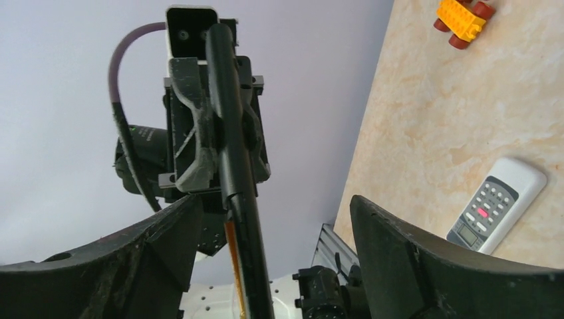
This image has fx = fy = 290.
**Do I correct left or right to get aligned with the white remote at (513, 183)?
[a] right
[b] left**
[a]

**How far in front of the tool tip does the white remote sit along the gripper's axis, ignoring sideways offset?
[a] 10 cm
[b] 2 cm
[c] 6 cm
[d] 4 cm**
[a]

